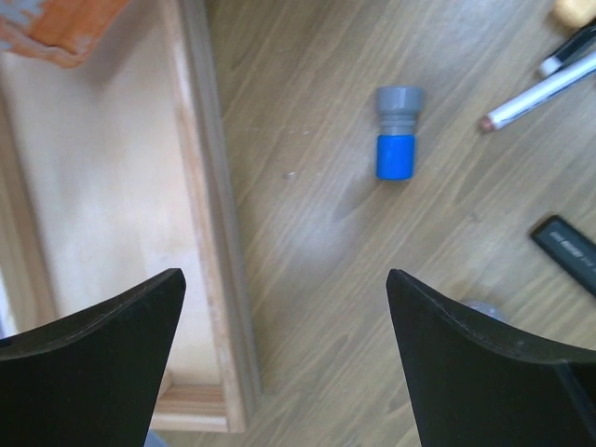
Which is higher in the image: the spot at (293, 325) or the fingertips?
the fingertips

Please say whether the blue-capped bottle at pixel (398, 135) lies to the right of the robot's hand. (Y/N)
Y

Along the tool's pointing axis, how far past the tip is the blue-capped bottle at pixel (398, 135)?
132 millimeters

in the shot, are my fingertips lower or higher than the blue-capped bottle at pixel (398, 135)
lower

